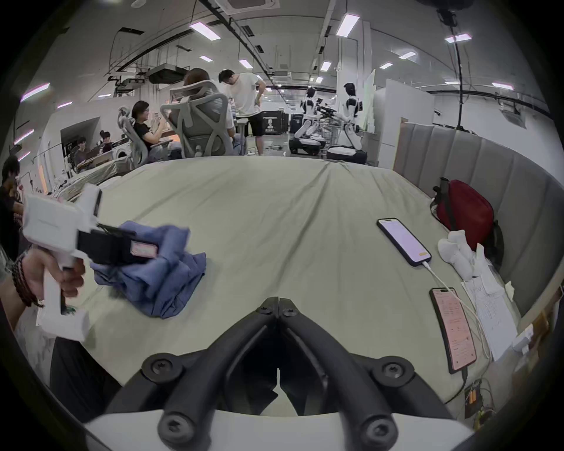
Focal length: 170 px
Looking through the camera, the spot at (146,237) is about 7.6 inches away.
The camera is separated from the spot at (338,340) by 6.7 inches.
The photo places the spot at (330,286) at a depth of 9.5 inches.
